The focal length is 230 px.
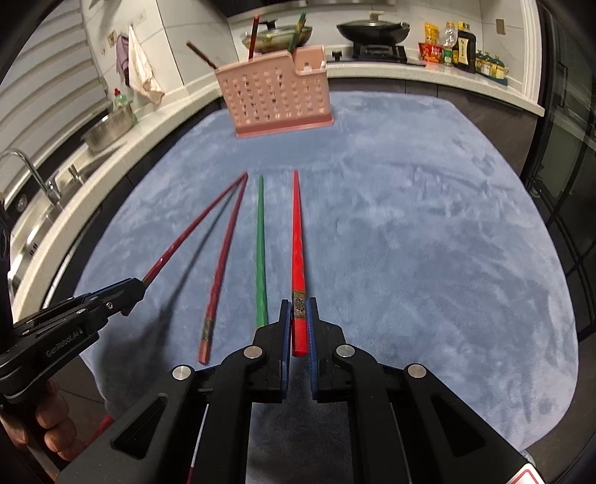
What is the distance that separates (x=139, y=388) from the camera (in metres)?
0.15

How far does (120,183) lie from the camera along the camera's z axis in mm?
396

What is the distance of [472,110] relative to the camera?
536 mm

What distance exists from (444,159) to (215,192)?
321mm

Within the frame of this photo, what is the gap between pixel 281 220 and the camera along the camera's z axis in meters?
0.24

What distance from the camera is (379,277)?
0.583ft

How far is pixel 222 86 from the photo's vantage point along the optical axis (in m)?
0.31

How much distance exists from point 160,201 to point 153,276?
0.663ft

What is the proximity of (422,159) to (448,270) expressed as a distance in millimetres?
173

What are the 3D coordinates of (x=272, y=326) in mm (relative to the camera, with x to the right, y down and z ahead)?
(-12, 33, 97)

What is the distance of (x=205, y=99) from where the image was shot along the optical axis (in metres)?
0.63

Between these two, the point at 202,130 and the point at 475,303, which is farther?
the point at 202,130

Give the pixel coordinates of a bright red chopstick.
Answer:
(298, 232)

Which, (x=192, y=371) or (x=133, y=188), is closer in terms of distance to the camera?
(x=192, y=371)

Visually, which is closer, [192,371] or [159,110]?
[192,371]

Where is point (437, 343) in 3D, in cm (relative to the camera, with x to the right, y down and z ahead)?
(9.9, 6.7, 13.5)

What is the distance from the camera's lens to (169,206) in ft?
0.99

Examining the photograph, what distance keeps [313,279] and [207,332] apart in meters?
0.10
